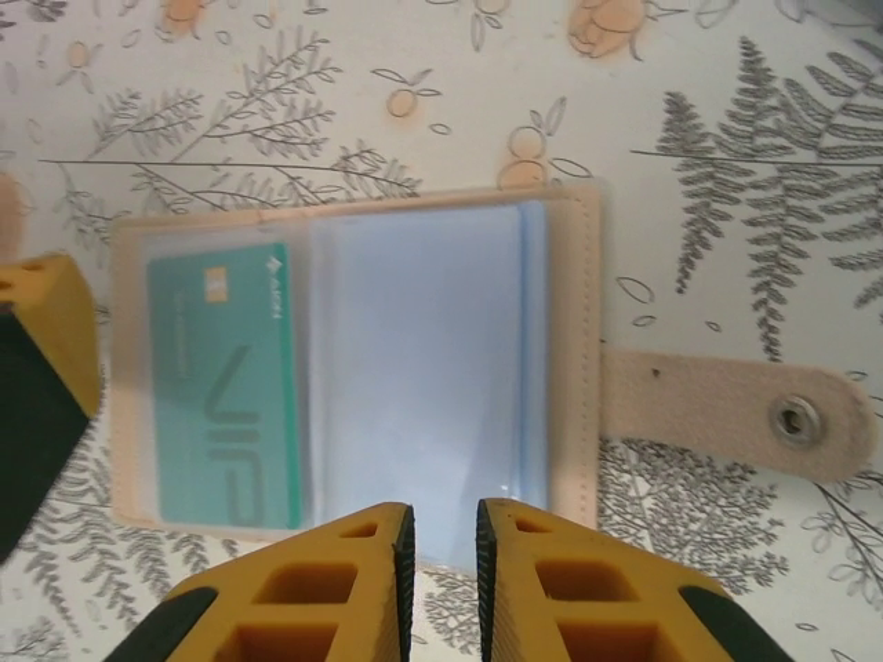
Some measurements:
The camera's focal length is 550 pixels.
Which half of the picture (right or left) would you mask so that the teal credit card located at x=221, y=386 disappears?
=> left
Is the gripper's horizontal pixel coordinate larger or smaller than the teal credit card located at x=221, y=386's, when x is measured from the left edge of the camera image?
=> larger
